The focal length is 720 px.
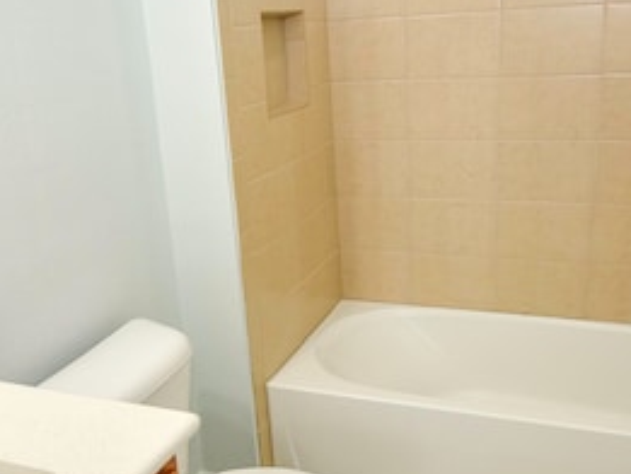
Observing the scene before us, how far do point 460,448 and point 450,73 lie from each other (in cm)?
116

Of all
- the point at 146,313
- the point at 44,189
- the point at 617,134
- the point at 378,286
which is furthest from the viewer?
the point at 378,286

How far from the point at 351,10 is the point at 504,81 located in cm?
54

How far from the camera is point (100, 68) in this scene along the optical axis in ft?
5.40

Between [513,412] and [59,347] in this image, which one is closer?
[59,347]

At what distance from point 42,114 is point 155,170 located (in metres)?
0.40

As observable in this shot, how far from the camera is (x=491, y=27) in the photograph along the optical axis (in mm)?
2254

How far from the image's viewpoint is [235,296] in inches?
75.3

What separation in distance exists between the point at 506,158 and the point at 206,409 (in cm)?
123

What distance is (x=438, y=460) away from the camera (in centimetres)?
199

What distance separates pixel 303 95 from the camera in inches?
90.9

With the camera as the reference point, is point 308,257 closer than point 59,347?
No

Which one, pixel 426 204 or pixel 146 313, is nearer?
pixel 146 313

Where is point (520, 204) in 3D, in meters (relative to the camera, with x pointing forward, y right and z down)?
(2.38, 0.67, -0.10)

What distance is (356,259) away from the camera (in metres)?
2.64

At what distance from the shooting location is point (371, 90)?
95.9 inches

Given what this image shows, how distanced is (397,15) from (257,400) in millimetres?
1282

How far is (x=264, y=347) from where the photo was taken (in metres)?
2.05

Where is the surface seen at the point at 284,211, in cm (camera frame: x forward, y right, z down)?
(213, -9, -7)

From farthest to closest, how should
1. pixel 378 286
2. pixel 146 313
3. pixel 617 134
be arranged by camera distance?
pixel 378 286 → pixel 617 134 → pixel 146 313

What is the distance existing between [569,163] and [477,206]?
0.32m

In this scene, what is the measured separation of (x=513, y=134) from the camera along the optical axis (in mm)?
2329

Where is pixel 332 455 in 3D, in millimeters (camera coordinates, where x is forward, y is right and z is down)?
(2108, 48, 643)
